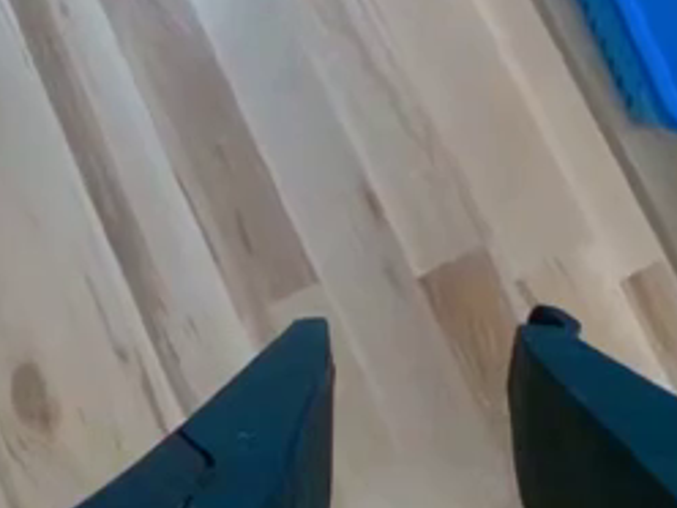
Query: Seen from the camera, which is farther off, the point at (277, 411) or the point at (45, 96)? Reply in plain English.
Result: The point at (45, 96) is further away.
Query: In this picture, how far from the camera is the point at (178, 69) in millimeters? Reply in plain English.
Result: The camera is 464 millimeters from the point at (178, 69).
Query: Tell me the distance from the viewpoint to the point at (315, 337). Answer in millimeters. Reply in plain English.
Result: Around 100 millimeters.
